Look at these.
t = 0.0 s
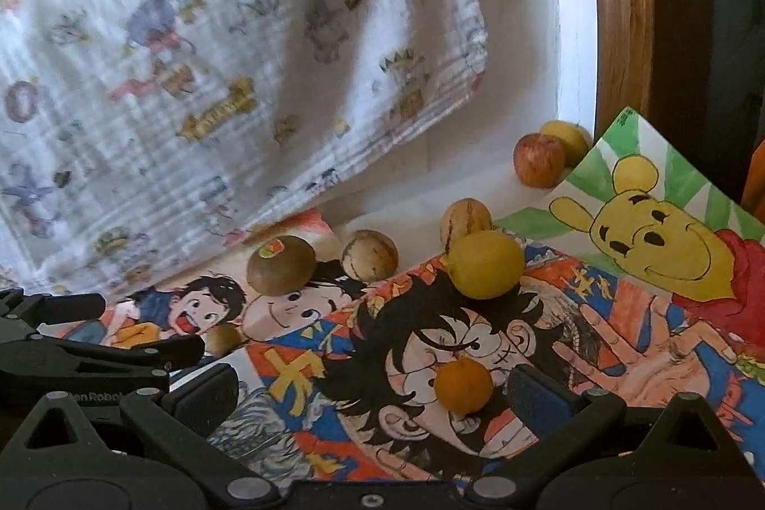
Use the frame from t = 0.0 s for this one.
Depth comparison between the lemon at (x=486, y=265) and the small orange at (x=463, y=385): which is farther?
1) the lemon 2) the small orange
1
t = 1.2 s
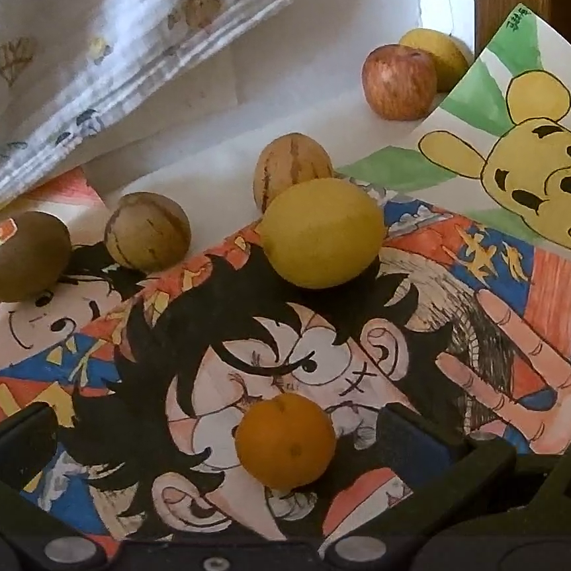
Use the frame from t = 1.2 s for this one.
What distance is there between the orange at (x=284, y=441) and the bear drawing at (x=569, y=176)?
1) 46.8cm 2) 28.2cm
2
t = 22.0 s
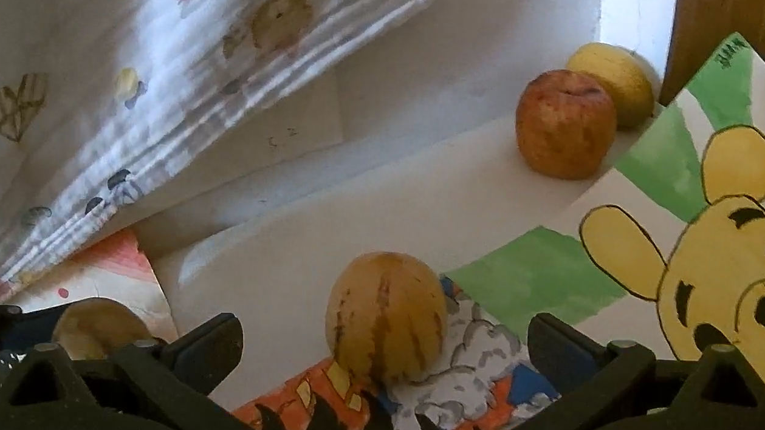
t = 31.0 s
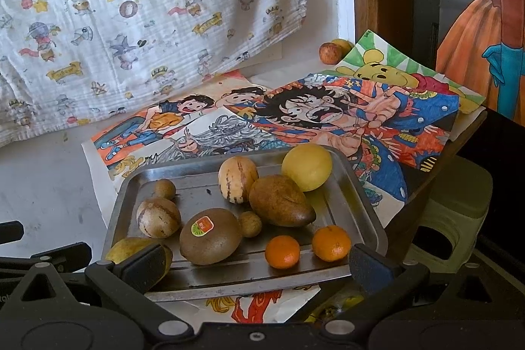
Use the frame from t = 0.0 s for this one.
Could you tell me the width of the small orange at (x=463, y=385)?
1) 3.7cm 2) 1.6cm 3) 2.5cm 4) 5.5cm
1
